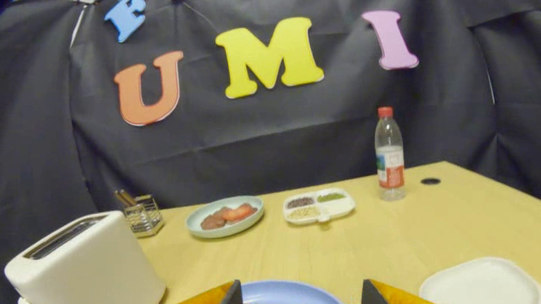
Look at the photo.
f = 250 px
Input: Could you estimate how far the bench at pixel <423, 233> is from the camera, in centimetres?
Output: 34.4 cm
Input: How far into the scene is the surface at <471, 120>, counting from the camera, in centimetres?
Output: 75.6 cm
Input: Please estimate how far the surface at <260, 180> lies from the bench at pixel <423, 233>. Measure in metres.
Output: 0.626 m
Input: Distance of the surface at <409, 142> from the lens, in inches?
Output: 32.9 in
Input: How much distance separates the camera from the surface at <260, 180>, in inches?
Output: 35.1 in
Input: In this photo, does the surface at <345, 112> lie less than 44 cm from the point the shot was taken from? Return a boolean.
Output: false
